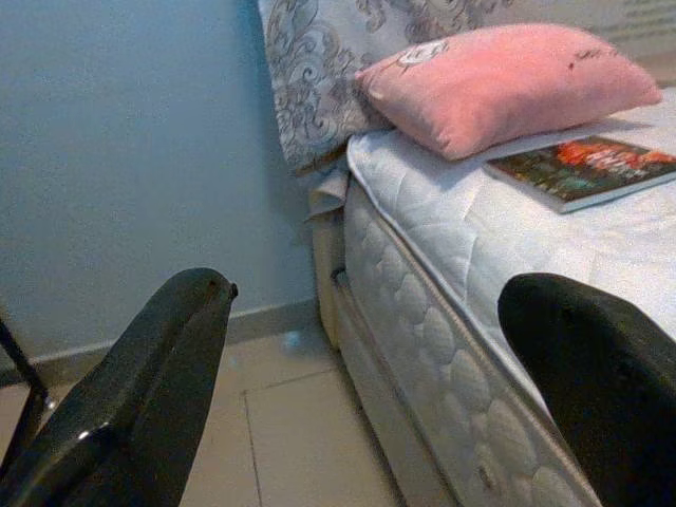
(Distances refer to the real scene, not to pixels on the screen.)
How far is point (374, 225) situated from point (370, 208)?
3.3 cm

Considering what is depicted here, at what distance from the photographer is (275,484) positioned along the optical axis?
32.78 inches

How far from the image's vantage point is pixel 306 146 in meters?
0.743

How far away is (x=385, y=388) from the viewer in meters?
0.734

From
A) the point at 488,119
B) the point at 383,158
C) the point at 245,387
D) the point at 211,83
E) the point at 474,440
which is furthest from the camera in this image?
the point at 245,387

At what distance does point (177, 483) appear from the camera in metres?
0.071

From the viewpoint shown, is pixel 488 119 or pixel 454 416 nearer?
pixel 454 416

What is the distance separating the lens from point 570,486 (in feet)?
1.039

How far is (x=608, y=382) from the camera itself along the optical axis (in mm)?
69

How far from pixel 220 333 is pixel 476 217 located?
0.451 m

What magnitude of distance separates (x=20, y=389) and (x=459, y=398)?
3.444 ft

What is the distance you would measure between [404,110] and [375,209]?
154 mm

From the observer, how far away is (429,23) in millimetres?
760

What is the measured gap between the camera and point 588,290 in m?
0.081

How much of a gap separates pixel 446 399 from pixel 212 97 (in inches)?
27.65

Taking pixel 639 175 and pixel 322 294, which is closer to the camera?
pixel 639 175

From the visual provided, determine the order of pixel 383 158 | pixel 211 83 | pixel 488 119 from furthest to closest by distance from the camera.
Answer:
pixel 211 83 > pixel 383 158 > pixel 488 119

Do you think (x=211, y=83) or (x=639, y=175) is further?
(x=211, y=83)

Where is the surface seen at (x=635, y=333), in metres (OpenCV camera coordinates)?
(0.048, 0.013, 0.068)

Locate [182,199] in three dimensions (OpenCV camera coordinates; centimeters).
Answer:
(-33.2, -11.3, 93.2)

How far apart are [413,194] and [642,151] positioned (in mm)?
297

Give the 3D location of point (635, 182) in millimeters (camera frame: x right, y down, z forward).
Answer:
(343, -79, 490)

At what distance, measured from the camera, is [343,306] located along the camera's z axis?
0.921 metres
